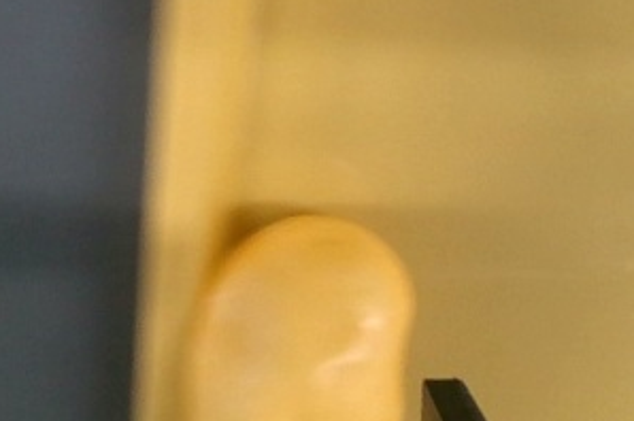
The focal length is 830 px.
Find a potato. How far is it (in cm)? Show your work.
Location: (307, 371)
Edges: (182, 361), (404, 383)
Size in pixels = √((404 - 182)² + (383 - 361)²) = 223 px
Real size ≈ 6.6 cm
Distance = focal length × real size / size in pixels = 830 × 6.6 / 223 = 24.6 cm
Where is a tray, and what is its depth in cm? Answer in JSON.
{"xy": [573, 137], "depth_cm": 26.1}
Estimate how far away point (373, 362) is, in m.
0.23
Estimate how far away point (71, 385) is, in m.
0.29
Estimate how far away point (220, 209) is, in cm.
25.1
